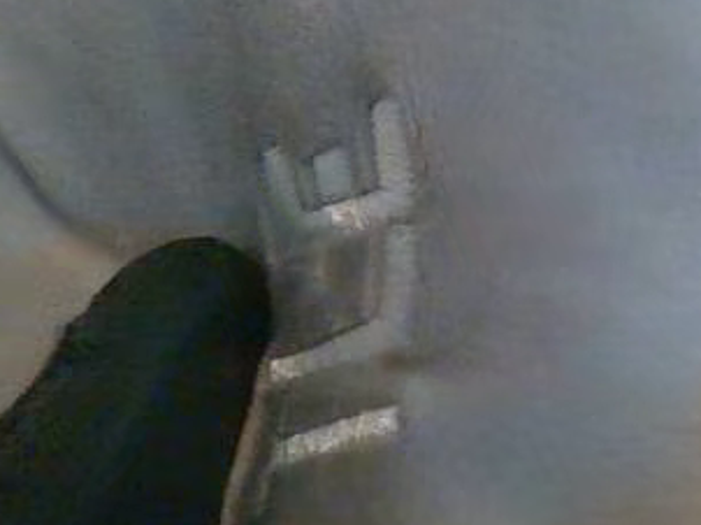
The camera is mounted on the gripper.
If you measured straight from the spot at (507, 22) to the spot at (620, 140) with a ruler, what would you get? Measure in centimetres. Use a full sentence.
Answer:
From the spot at (507, 22) to the spot at (620, 140) it is 1.7 cm.
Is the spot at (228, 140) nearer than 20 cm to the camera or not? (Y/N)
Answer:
Y
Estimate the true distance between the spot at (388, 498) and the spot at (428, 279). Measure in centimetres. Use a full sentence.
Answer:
The direct distance between the spot at (388, 498) and the spot at (428, 279) works out to 2.1 cm.
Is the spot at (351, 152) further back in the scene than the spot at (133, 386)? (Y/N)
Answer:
Y
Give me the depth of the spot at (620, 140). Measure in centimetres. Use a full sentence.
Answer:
The image puts the spot at (620, 140) at a depth of 9.3 cm.
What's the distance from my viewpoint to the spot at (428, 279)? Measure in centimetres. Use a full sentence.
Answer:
In camera coordinates, the spot at (428, 279) has a depth of 9.4 cm.
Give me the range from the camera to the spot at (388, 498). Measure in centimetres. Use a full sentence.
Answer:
The spot at (388, 498) appears at a camera distance of 8.7 cm.
